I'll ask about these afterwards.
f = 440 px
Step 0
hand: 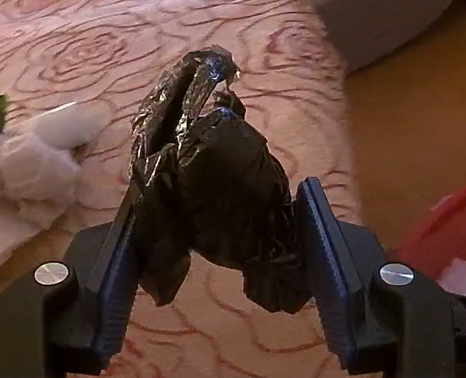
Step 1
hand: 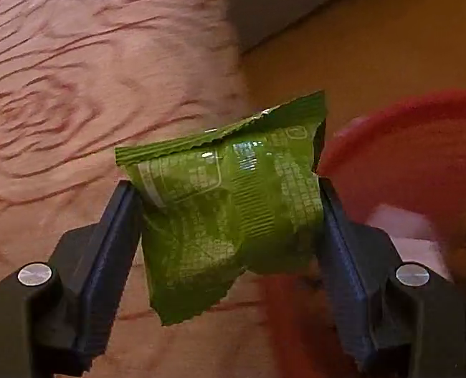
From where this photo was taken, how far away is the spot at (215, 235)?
I'd say 0.109 meters.
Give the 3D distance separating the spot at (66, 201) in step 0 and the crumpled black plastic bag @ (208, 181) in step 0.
roughly 0.184 meters
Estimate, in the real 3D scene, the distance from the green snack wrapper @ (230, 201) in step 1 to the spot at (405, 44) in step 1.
The distance is about 0.972 meters.
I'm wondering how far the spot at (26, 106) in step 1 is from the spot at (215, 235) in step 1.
Close to 0.171 meters.
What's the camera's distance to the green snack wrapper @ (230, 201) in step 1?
The depth is 0.109 meters.
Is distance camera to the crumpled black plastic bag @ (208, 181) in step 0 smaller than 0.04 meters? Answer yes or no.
No
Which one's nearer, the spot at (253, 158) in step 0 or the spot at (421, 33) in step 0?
The closer one is the spot at (253, 158) in step 0.
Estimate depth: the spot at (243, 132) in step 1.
Close to 0.117 meters.
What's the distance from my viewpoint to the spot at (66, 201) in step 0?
Its depth is about 0.257 meters.
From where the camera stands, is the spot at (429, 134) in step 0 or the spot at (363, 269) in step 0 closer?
The spot at (363, 269) in step 0 is the nearer one.
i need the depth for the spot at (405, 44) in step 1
About 0.932 meters.
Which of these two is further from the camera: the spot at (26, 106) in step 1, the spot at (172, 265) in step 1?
It's the spot at (26, 106) in step 1.
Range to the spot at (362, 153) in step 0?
Depth: 0.952 meters.
